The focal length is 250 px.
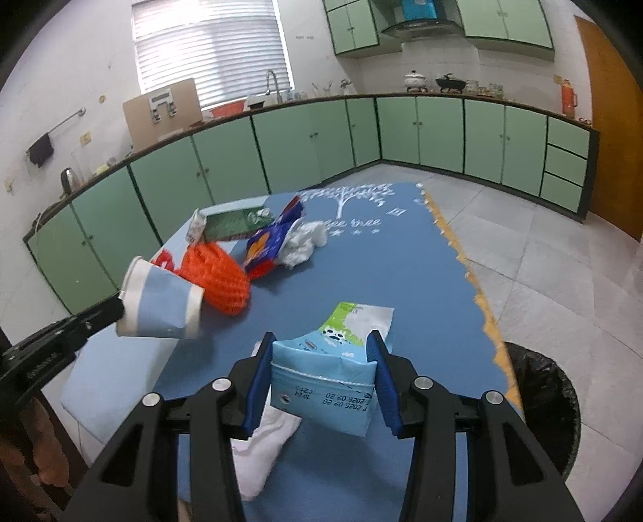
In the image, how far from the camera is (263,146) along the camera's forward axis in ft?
5.131

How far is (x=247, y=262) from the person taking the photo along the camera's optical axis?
1.012ft

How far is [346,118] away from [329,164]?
0.492 m

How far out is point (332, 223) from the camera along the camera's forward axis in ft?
1.275

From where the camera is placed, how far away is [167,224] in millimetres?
1347

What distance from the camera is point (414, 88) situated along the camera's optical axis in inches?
71.60

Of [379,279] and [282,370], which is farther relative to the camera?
[379,279]

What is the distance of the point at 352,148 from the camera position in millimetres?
2101

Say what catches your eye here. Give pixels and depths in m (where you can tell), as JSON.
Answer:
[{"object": "black-lined bin", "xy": [539, 402]}, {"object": "light blue milk pouch", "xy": [330, 378], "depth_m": 0.098}, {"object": "white tissue", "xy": [263, 450], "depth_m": 0.127}, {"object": "green carton", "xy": [229, 223], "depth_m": 0.314}, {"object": "crumpled tissue", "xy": [304, 241], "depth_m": 0.307}, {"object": "orange foam net", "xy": [219, 277]}]

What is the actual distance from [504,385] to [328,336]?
0.501ft

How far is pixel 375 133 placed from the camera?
222.4 cm

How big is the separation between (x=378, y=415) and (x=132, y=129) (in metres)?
1.910

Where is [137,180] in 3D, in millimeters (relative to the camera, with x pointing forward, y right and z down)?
(1097, -1106, -558)

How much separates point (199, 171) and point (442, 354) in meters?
1.638

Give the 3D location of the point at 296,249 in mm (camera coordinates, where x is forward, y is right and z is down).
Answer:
(302, -31, -30)

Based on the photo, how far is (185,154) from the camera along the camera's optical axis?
123.8 centimetres

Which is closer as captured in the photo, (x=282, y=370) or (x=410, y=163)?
(x=282, y=370)

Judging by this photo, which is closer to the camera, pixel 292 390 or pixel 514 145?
pixel 292 390
